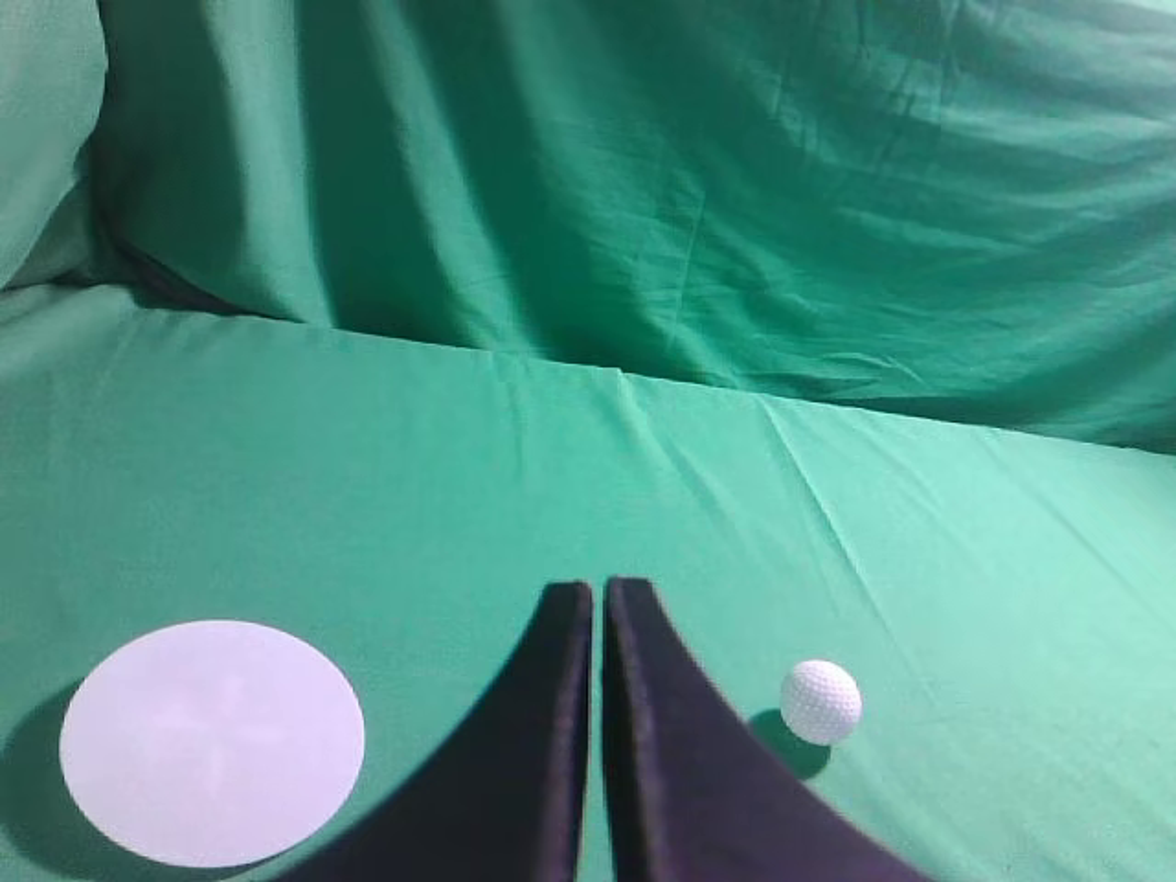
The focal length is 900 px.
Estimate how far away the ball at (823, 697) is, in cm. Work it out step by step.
True size ~ 3.9 cm
Edges: (792, 729), (848, 674)
Size in the image = sqrt((848 - 792)**2 + (729 - 674)**2) = 78 px
Depth = focal length * true size / size in the image = 900 * 3.9 / 78 = 45.0 cm
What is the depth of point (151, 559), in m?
0.463
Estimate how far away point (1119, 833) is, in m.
0.450
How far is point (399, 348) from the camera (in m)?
0.726
